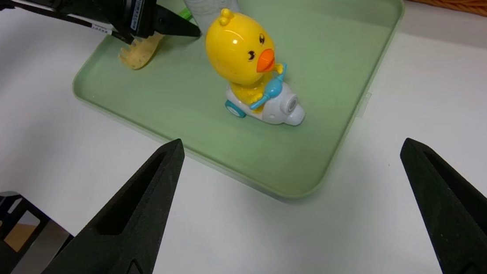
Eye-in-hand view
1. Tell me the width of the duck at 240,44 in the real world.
5.1 cm
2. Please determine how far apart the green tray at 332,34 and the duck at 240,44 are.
16.2 cm
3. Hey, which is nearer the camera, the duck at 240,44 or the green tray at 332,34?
The duck
